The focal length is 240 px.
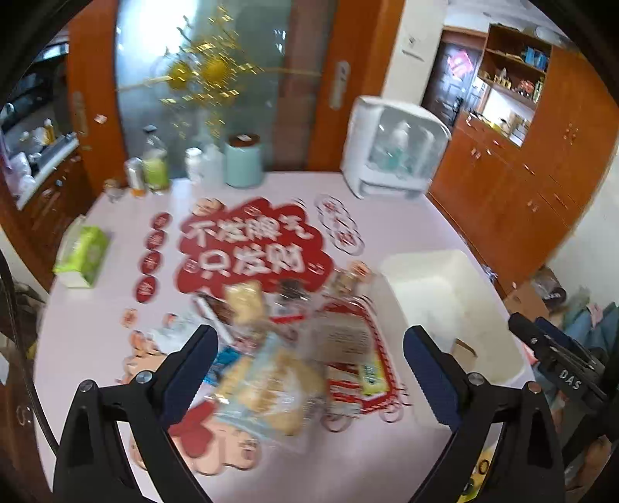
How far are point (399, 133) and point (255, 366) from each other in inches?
24.48

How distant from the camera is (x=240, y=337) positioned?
35.2 cm

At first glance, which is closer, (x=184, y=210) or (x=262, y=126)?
(x=184, y=210)

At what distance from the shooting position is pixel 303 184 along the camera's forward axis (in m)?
0.658

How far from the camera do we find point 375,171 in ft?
1.846

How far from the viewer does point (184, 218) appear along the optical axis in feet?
1.647

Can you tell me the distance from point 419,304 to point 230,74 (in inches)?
27.88

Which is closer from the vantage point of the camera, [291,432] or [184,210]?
[291,432]

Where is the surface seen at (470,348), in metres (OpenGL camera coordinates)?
(0.326, -0.173, -0.371)

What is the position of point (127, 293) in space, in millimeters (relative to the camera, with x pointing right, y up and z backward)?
(-341, -59, -353)

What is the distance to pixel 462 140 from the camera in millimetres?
1550

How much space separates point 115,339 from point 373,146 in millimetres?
690

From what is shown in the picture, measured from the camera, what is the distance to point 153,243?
17.29 inches

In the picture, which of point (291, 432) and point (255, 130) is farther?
point (255, 130)

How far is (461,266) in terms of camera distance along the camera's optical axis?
448mm

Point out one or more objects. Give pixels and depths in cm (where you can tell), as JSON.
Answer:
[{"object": "green tissue pack", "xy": [83, 255]}, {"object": "teal canister", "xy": [244, 161], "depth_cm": 54.4}, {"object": "bin", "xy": [457, 286], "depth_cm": 46.2}]

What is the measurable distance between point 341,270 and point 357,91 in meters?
0.516

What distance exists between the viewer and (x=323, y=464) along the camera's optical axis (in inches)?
9.41
